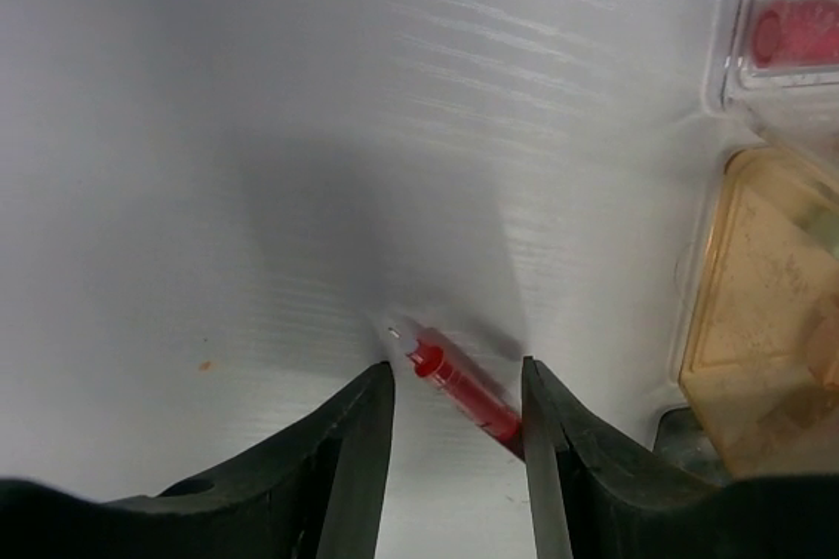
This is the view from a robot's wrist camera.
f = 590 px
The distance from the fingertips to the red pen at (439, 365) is 0.5 centimetres.
